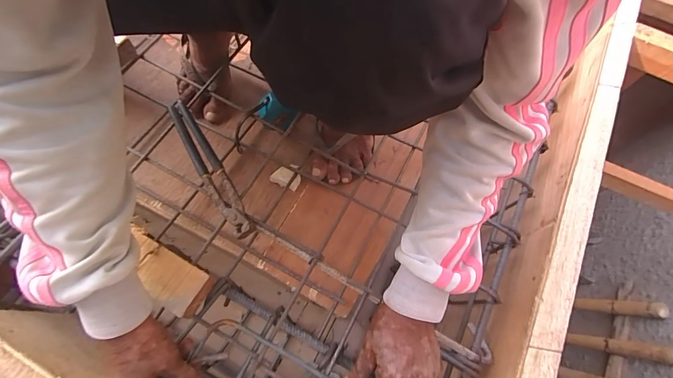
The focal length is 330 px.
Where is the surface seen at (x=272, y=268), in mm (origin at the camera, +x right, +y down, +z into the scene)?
(-101, 125, 515)

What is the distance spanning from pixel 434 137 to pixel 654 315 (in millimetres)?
1749

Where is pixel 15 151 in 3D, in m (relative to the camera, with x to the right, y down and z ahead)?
(-0.243, -0.029, 0.247)

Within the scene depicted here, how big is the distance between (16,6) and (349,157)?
432 millimetres

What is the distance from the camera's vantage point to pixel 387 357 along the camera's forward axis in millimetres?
347

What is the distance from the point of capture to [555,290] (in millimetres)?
430

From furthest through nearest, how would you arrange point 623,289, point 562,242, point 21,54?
point 623,289, point 562,242, point 21,54

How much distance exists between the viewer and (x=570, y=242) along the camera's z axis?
1.502ft

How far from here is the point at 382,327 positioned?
0.364 meters

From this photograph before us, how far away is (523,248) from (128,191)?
21.68 inches

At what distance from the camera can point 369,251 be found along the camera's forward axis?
546mm

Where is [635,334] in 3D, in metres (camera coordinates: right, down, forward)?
(1.307, 0.635, 1.428)

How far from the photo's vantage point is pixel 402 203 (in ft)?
1.896

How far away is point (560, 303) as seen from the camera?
1.386 feet

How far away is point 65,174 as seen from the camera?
0.271m

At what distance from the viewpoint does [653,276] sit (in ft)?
5.003

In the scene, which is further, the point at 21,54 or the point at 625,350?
the point at 625,350

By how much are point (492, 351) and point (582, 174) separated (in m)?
0.301

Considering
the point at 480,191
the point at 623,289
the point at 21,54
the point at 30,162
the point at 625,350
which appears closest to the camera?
the point at 21,54

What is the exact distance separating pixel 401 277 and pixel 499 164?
155mm

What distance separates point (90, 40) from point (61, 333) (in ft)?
1.361

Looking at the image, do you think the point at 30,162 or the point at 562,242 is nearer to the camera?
the point at 30,162

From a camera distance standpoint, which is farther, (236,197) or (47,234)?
(236,197)
